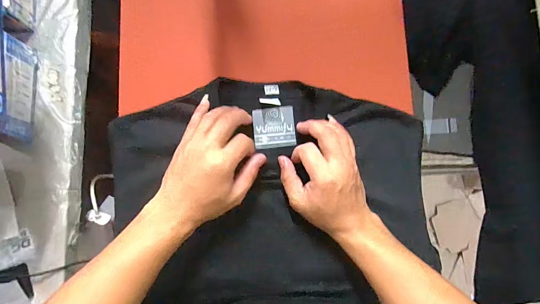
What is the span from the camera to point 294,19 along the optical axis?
0.44 meters

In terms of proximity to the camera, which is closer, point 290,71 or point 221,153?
point 221,153

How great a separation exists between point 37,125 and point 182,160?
0.34m

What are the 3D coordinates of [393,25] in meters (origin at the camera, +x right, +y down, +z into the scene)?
(0.176, -0.181, 0.430)

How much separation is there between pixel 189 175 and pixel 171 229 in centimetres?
5.8

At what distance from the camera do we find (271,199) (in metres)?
0.40

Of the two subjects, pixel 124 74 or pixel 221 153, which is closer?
pixel 221 153

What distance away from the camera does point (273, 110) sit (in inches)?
15.90

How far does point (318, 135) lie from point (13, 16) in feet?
1.67

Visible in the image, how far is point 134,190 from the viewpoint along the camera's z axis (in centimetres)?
39.3

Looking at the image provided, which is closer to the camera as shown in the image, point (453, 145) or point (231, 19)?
point (231, 19)

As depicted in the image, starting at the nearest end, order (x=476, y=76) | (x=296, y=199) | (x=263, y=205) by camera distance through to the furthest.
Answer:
(x=296, y=199) → (x=263, y=205) → (x=476, y=76)

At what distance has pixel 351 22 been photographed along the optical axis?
1.441 ft

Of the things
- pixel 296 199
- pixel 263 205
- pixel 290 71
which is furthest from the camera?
pixel 290 71

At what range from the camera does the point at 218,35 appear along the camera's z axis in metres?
0.43

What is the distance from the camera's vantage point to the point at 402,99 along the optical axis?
1.411 feet

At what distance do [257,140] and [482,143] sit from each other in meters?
0.38

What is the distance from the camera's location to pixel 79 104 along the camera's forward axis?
1.757 ft

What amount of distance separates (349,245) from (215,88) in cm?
25.4

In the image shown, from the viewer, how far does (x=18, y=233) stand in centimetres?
48.7

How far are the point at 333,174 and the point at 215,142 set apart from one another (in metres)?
0.14

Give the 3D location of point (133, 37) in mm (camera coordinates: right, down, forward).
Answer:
(-179, -150, 401)

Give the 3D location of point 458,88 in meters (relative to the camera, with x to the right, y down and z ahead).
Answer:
(0.324, -0.109, 0.520)
